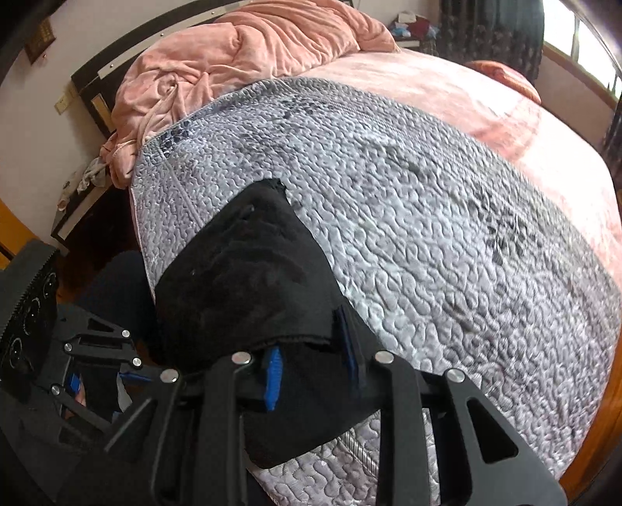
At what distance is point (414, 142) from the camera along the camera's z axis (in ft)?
1.486

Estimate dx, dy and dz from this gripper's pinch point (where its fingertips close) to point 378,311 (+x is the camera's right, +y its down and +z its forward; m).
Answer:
(0.089, 0.037, 0.171)

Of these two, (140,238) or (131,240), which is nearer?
(140,238)

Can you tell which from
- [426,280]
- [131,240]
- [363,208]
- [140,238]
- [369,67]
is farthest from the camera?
[131,240]

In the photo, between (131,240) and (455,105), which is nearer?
(455,105)

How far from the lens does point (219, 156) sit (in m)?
0.537

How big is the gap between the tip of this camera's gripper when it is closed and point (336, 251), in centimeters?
23.0

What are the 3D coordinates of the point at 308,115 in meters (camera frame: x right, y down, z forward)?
(-0.006, -0.373, 0.561)

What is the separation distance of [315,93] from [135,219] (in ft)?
2.160

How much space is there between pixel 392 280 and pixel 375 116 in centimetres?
44.4

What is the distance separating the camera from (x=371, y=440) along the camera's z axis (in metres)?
0.223

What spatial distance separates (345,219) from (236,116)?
1.765 feet

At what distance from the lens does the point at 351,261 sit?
341 millimetres

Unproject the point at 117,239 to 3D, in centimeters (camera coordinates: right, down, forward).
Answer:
(-107.6, -8.6, 101.1)

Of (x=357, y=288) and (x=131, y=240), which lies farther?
(x=131, y=240)

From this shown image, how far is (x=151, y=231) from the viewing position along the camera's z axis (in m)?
0.469

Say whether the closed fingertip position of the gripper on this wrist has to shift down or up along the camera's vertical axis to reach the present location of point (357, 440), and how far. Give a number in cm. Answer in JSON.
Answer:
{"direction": "down", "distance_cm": 19.5}

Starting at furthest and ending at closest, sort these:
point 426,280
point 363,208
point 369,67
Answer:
point 369,67 → point 363,208 → point 426,280

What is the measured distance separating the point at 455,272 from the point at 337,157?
31.3cm

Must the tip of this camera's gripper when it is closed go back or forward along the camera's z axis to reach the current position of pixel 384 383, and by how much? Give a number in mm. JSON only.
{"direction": "back", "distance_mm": 62}

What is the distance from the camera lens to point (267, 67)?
63.5cm

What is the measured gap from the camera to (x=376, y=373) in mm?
72

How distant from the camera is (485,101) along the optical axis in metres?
0.572

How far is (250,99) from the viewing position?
2.206ft

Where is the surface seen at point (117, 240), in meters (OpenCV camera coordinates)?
(-1.081, -0.082, 1.016)

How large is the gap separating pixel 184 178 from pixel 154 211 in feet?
0.381

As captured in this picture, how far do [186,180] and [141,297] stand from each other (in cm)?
30.5
